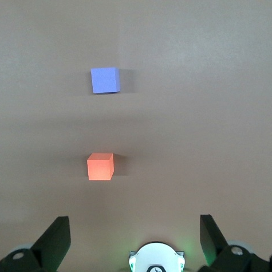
The in-plane displacement between the gripper axis and the purple block at (105, 80) amounts to 9.5 centimeters left and 15.7 centimeters up.
From where the picture was taken, the purple block at (105, 80) is about 54.8 centimeters away.
